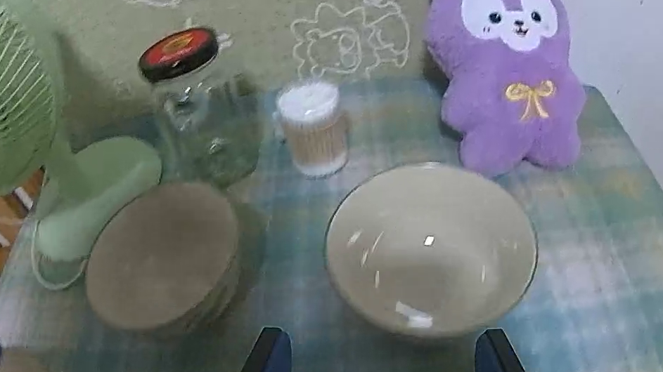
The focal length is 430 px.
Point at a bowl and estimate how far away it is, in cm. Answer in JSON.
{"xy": [429, 247], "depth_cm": 29.9}
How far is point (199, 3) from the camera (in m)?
0.375
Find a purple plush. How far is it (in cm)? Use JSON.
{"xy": [496, 35], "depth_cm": 32.7}
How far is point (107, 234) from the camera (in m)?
0.281
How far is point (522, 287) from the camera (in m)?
0.230
